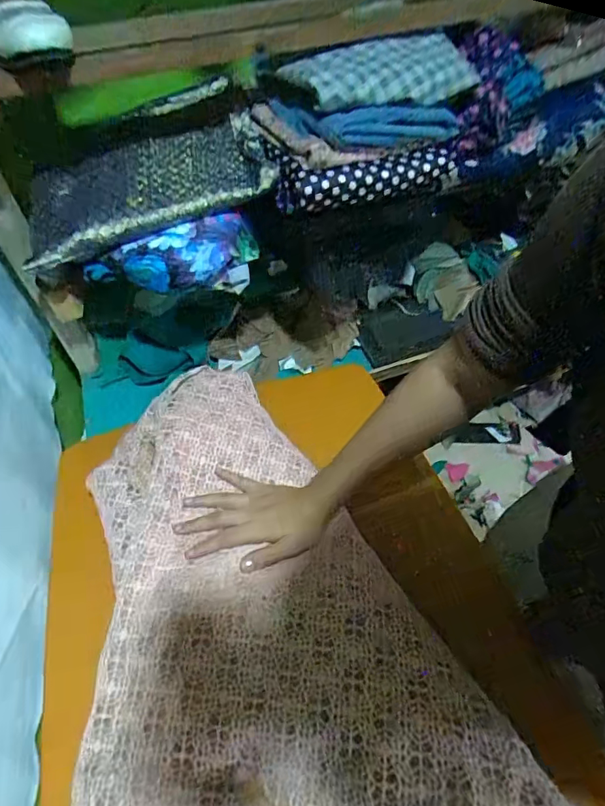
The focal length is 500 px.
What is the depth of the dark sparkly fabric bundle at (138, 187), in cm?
71.6
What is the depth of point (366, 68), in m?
0.616
